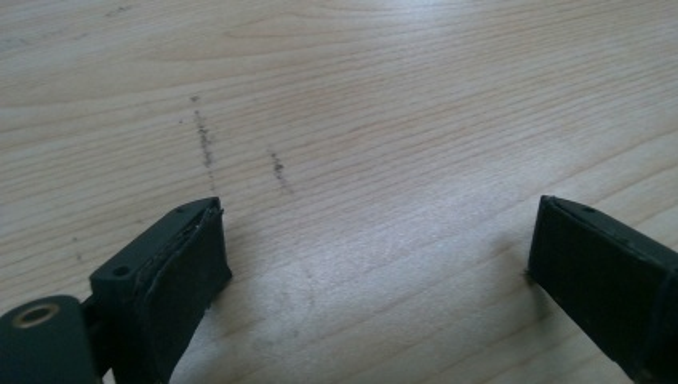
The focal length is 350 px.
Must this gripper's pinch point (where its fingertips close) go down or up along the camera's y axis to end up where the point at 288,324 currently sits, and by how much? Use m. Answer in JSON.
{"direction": "down", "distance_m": 0.029}

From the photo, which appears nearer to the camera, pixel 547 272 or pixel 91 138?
pixel 547 272

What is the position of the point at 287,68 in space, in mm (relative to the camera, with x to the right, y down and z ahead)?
(-20, -46, 130)

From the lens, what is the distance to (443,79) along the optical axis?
0.418 feet

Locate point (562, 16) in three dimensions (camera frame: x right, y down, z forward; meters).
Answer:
(0.090, -0.071, 0.139)

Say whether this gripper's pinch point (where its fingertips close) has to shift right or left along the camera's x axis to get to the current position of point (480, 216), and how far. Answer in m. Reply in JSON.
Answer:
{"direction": "right", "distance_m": 0.034}

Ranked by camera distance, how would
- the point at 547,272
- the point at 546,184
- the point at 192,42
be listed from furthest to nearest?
the point at 192,42
the point at 546,184
the point at 547,272

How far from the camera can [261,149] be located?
0.12 m

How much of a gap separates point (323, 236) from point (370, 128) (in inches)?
1.60

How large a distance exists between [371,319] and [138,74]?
12.0 cm

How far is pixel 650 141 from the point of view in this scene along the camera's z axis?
0.382 ft

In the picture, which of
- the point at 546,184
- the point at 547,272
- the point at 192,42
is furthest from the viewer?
the point at 192,42

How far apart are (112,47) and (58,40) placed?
2.2 cm

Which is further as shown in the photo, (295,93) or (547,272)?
(295,93)

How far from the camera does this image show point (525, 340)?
3.66 inches

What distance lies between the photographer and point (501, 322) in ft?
0.31

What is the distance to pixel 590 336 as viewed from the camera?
0.07 metres

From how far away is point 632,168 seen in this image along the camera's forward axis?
11.3cm

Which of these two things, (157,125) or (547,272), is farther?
(157,125)

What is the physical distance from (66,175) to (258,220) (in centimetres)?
6.6

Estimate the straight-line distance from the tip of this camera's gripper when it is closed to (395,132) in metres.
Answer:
0.03

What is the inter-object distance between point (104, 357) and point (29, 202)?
8.1 cm

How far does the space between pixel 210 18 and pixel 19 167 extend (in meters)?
0.09

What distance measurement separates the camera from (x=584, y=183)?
0.11m

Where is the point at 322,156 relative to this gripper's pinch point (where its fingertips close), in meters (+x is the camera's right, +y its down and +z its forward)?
(-0.015, -0.019, 0.002)

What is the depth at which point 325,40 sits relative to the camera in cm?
13.5

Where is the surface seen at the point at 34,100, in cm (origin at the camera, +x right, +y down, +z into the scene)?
(-11.0, -3.3, 12.4)
